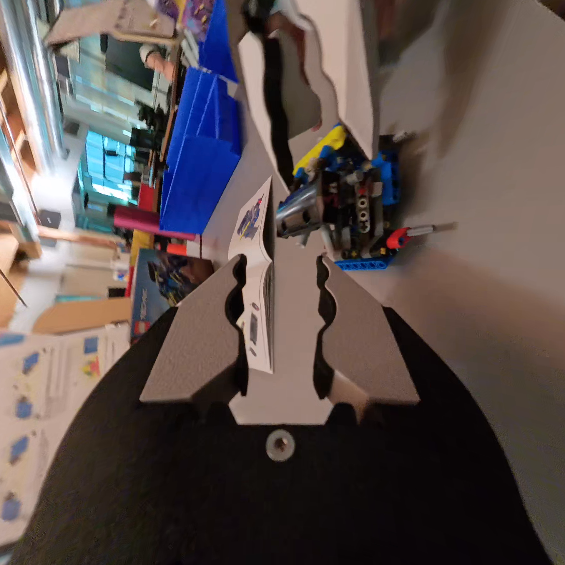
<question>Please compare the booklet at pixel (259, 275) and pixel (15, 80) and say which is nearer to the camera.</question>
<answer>booklet at pixel (259, 275)</answer>
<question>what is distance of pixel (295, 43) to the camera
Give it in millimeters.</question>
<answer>165</answer>
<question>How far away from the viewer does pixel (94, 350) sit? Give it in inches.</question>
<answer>17.1</answer>
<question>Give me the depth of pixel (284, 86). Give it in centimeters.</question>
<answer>16.8</answer>
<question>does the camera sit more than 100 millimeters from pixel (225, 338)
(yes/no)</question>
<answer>No</answer>
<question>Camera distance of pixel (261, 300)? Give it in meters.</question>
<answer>0.290</answer>
